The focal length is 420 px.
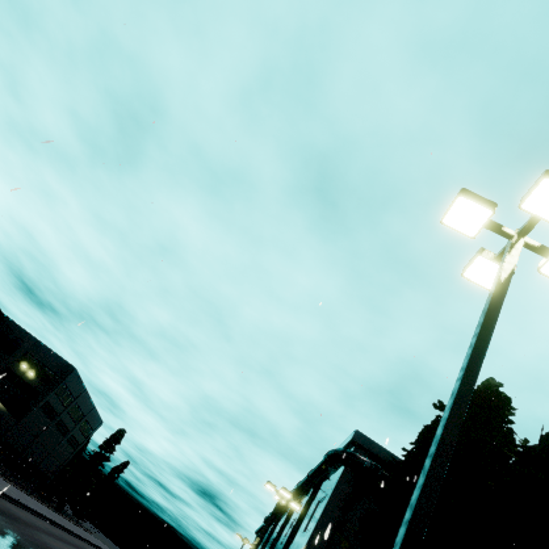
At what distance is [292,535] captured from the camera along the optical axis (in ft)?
106

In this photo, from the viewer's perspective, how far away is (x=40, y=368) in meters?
60.9

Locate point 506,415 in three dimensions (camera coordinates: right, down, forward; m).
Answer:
(9.08, 5.59, 16.69)

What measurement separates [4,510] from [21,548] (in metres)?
8.53

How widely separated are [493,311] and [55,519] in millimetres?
56187

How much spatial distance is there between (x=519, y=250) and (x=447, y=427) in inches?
143

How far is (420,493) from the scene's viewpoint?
14.5ft

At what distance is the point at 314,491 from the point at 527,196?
34.0 meters

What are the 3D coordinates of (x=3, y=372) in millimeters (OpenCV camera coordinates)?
(-39759, 14476, 59498)

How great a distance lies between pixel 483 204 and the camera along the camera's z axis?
23.7ft

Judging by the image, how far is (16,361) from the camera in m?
60.8

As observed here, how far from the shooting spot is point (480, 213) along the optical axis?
24.1 ft

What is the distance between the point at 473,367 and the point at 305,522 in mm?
32060

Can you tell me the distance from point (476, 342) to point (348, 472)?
78.3 feet

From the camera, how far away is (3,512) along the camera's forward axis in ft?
83.6

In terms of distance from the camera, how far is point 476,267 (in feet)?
26.4

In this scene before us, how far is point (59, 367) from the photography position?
2416 inches

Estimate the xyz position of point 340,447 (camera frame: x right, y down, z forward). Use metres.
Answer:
(4.66, 12.26, 29.42)
